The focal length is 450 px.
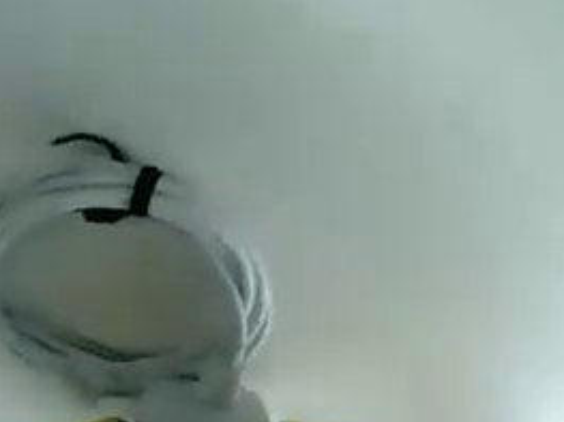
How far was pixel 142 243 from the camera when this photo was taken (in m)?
0.101

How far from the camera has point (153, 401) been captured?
10.2cm

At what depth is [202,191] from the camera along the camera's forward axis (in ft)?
0.320

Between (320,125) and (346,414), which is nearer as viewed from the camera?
(320,125)

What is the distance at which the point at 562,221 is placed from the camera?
10.9cm

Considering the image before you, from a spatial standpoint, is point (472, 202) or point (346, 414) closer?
point (472, 202)

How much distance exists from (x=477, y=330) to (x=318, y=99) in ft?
0.276

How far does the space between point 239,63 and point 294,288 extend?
2.19 inches

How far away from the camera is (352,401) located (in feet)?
0.440

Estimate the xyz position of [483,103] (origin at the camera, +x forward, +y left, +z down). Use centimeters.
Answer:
(9.3, -4.6, -2.4)

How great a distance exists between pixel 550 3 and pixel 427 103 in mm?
41

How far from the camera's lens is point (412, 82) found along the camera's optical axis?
3.54 inches

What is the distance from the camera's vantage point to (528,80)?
0.297ft

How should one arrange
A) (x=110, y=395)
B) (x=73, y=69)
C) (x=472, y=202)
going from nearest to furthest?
(x=73, y=69), (x=472, y=202), (x=110, y=395)

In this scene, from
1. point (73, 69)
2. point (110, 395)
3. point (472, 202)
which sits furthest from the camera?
point (110, 395)

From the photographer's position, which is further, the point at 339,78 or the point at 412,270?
the point at 412,270

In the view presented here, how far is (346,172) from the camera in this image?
0.322 ft

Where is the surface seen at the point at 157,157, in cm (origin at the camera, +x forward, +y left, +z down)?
(9.3, 2.6, -1.2)

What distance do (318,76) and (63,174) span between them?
5.9cm

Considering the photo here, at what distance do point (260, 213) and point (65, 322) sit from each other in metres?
0.062

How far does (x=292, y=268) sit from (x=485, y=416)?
106mm

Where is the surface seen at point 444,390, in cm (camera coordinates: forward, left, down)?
(13.6, -5.6, 5.8)

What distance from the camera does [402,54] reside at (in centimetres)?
8.7
